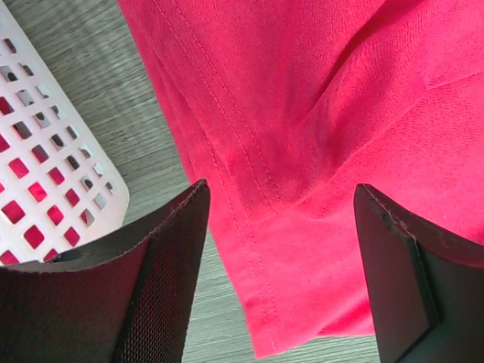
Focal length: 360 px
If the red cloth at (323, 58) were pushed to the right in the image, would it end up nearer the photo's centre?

No

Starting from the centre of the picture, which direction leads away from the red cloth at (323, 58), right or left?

Left

